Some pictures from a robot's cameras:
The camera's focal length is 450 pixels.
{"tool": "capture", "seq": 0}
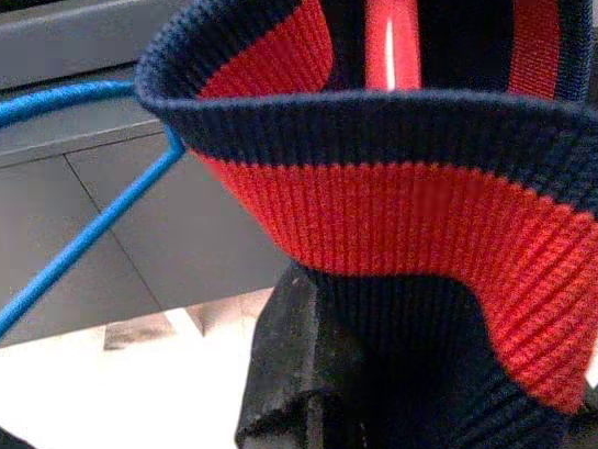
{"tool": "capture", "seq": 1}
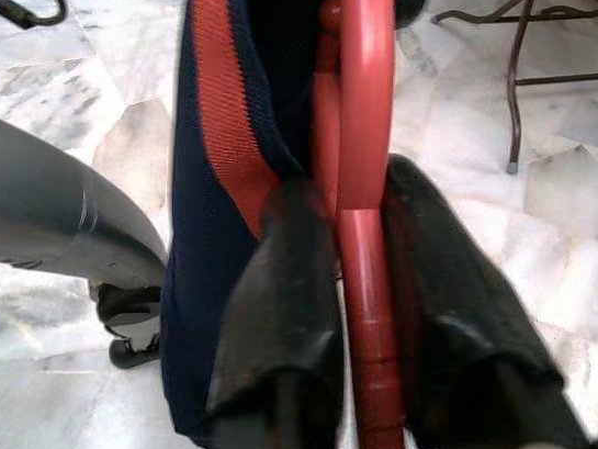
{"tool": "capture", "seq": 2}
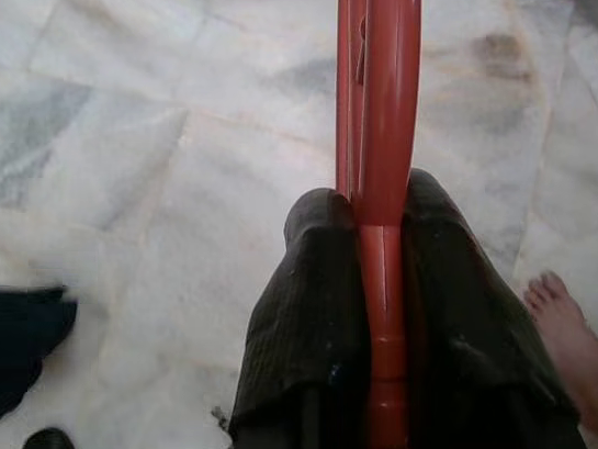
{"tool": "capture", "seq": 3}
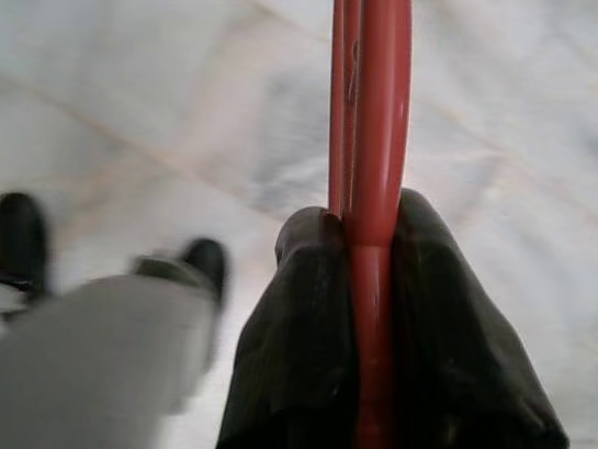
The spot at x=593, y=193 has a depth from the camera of 740 mm.
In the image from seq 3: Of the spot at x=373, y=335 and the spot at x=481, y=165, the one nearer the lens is the spot at x=373, y=335.
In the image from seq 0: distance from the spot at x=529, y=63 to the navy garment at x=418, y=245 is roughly 59 mm
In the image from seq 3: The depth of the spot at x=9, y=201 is 571 mm.
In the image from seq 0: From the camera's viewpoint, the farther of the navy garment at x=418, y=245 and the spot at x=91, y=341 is the spot at x=91, y=341.
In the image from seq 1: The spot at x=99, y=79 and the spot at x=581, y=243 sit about 1255 mm from each other.
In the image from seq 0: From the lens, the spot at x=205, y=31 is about 55 mm away.
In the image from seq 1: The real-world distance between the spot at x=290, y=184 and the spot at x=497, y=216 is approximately 1075 mm.
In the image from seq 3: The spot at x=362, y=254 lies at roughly 72 mm from the camera.
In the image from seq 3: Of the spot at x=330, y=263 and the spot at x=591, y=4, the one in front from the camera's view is the spot at x=330, y=263.
